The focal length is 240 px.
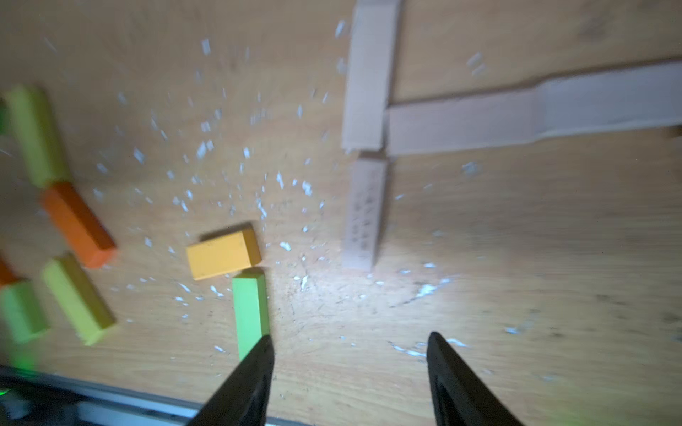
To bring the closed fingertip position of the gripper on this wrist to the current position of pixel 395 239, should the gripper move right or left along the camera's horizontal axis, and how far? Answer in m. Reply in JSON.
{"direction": "right", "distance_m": 0.038}

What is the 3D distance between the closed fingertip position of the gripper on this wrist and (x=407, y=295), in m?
0.097

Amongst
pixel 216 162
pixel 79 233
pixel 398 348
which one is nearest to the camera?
pixel 398 348

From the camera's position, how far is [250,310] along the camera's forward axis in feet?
0.651

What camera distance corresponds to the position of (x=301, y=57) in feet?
0.596

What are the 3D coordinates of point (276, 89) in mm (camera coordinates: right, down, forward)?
(-54, -89, 188)

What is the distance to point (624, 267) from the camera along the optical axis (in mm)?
148

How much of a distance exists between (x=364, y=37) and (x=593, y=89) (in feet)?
0.451

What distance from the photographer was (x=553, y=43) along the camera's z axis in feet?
0.478

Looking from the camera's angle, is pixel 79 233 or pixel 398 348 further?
pixel 79 233

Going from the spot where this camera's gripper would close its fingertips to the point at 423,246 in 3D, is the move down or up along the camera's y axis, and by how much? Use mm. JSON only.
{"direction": "up", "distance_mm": 26}

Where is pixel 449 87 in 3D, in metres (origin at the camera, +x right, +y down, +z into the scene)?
(0.071, -0.078, 0.161)

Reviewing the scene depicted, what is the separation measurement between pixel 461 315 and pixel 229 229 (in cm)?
19.7

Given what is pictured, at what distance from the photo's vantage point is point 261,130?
19.4cm

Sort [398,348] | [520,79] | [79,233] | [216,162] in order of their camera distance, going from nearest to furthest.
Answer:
[520,79] → [398,348] → [216,162] → [79,233]

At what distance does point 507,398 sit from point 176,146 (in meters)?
0.325

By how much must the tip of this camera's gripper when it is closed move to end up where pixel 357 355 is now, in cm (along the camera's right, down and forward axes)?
(1.0, 5.8, 9.8)

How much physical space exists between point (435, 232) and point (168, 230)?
237 millimetres

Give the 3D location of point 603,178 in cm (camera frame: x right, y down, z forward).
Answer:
(15.9, -1.9, 14.6)

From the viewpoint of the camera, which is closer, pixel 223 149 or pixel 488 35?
pixel 488 35

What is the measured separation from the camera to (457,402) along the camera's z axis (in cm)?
7.0

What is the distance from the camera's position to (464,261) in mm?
169

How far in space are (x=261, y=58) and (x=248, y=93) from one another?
0.027 meters

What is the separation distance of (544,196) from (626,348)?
103mm

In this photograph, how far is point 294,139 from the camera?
0.619 ft

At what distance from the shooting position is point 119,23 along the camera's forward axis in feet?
0.708

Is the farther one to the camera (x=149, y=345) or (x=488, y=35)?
(x=149, y=345)
